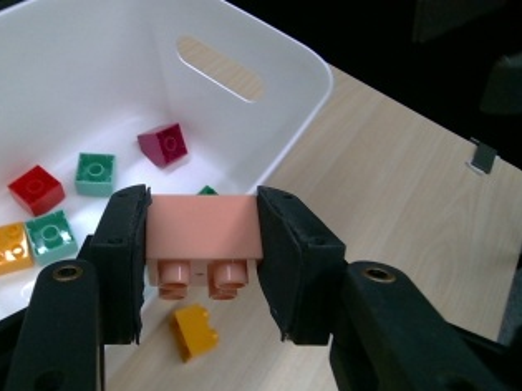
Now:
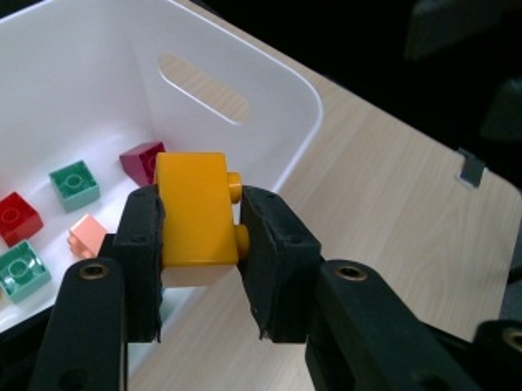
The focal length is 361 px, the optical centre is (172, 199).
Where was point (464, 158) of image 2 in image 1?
[476, 146]
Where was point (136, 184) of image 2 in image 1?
[152, 164]
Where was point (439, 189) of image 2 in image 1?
[450, 175]
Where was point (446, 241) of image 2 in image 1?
[456, 223]
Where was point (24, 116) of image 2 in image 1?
[50, 93]
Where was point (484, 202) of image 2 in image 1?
[495, 188]
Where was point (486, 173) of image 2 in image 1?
[497, 160]
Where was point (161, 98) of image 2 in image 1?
[178, 80]
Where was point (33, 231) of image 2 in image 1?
[58, 200]
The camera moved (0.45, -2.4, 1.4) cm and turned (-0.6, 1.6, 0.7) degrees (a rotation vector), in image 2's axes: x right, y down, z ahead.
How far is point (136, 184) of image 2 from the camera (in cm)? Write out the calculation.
In image 1: (152, 164)
Lens distortion: small
Corrected for the turn = (152, 164) rotated by (0.6, -1.6, -0.7) degrees = (141, 160)
Shift in y = 160 − 184 = -24 px
Pixels from centre = 160 − 199 = -39 px
Depth = (focal length × move down − pixels from centre × move ahead) ÷ shift = (361 × (-2.4) − (-39) × 1.4) ÷ (-24) = (-866.4 − (-54.6)) ÷ (-24) = -811.8 ÷ (-24) = 33.8 cm
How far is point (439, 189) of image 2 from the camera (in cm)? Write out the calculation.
In image 1: (450, 175)
Lens distortion: small
Corrected for the turn = (450, 175) rotated by (0.6, -1.6, -0.7) degrees = (434, 168)
Shift in y = 168 − 189 = -21 px
Pixels from centre = 168 − 199 = -31 px
Depth = (focal length × move down − pixels from centre × move ahead) ÷ shift = (361 × (-2.4) − (-31) × 1.4) ÷ (-21) = (-866.4 − (-43.4)) ÷ (-21) = -823 ÷ (-21) = 39.2 cm
